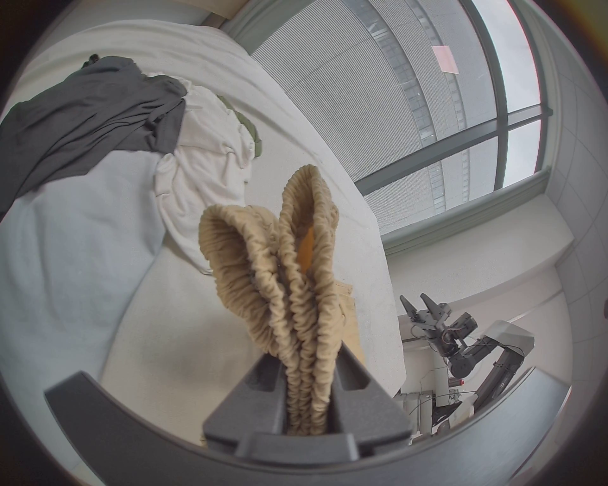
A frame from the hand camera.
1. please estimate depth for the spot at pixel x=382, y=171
about 131.0 cm
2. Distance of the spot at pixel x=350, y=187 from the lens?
about 101.7 cm
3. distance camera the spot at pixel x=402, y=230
about 167.4 cm
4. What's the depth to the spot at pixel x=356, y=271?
about 56.4 cm
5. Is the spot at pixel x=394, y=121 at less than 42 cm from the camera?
no
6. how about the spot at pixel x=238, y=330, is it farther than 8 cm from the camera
yes
